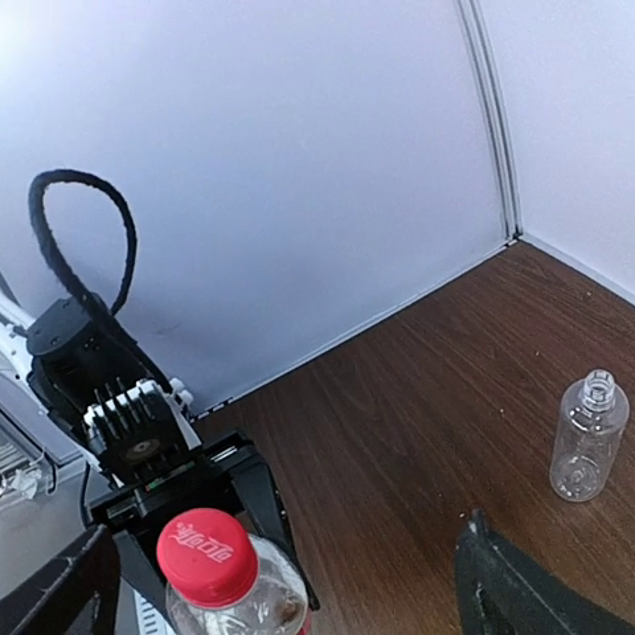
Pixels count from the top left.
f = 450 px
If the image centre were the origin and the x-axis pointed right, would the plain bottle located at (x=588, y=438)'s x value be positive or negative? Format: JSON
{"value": "positive"}
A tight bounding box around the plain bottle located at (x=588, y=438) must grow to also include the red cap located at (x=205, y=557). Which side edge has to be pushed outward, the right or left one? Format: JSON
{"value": "left"}
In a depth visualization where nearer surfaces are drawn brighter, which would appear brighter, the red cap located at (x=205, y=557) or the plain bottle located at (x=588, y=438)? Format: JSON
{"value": "the red cap"}
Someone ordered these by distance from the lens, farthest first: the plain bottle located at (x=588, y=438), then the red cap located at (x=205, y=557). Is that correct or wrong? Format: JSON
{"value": "correct"}
